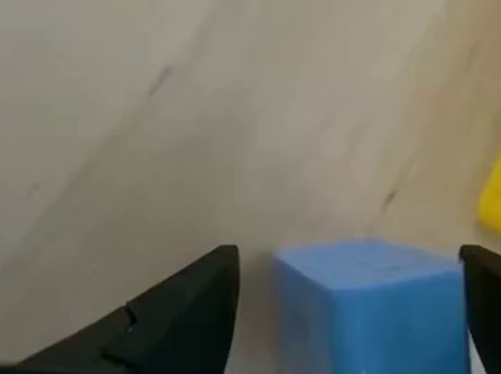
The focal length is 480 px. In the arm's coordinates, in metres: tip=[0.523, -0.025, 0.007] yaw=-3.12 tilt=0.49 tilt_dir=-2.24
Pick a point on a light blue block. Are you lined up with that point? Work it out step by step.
Light blue block: at (372, 342)
Where the gripper would land: (356, 268)
Gap right in the image ≈ -0.010 m (measured in the arm's xy plane; from this camera angle, the point appears right of the landing spot)
Gap up in the image ≈ -0.007 m
Image right, in the arm's axes = (cos(yaw), sin(yaw)) = (cos(-3.12), sin(-3.12)) = (-1.000, -0.022)
Image up, in the arm's axes = (-sin(yaw), cos(yaw)) = (0.022, -1.000)
Move = gap right × image right + gap up × image up = -0.010 × (-1.000, -0.022) + (-0.007) × (0.022, -1.000) = (0.010, 0.007) m
Target = tip + move = (0.523, -0.025) + (0.010, 0.007) = (0.533, -0.018) m
Distance to move = √(0.010² + 0.007²) = 0.012 m
Lined up (within 0.02 m)? 0.012 < 0.02, so yes
